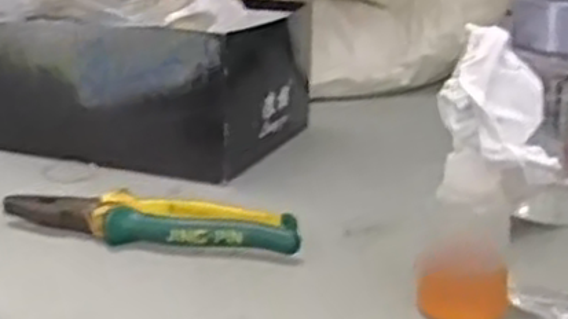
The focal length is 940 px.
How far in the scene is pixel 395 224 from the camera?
616 mm

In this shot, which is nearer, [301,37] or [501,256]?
[501,256]

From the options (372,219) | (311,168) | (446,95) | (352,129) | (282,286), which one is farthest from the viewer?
(352,129)

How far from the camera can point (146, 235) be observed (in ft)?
1.933

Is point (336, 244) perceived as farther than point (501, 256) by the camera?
Yes

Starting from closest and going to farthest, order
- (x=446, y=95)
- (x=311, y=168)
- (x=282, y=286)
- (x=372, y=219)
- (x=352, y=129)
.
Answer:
(x=446, y=95), (x=282, y=286), (x=372, y=219), (x=311, y=168), (x=352, y=129)

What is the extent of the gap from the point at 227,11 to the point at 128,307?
0.282m

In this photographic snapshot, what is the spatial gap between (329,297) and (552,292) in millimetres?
132

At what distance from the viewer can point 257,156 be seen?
0.752 meters

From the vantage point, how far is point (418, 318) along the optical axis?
51.3cm

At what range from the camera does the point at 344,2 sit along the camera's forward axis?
98.0cm

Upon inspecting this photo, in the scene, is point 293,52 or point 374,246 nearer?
point 374,246

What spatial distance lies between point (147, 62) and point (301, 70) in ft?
0.575

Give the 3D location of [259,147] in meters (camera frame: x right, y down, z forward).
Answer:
(-0.020, -0.009, 0.755)

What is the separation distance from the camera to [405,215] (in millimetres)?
627

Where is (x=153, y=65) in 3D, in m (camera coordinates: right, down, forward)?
(-0.099, -0.072, 0.712)

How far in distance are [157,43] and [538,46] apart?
0.314 meters

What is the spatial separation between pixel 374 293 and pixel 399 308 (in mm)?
20

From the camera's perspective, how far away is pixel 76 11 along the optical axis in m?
0.729

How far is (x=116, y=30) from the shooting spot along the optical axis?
71.5cm

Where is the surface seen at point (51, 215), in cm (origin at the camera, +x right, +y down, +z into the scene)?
(-15.2, 3.6, 61.1)

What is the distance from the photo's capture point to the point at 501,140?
0.462 meters

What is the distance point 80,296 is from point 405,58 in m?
0.502
